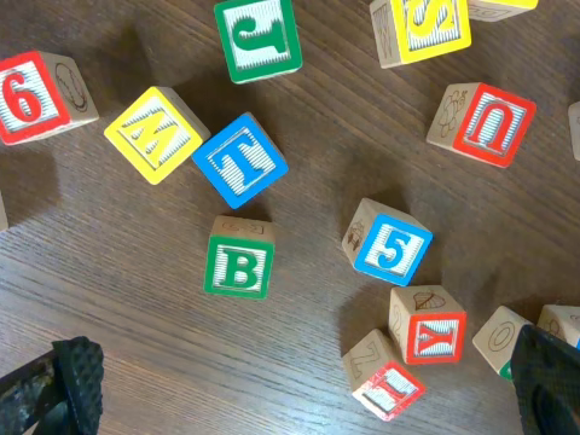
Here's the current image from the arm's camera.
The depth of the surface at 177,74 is 186 millimetres.
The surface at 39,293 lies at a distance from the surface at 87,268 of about 31 millimetres.
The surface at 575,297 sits 235 millimetres from the camera.
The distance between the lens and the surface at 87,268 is 212 millimetres.
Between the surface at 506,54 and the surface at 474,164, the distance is 55 millimetres.
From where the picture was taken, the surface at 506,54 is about 191 millimetres away.
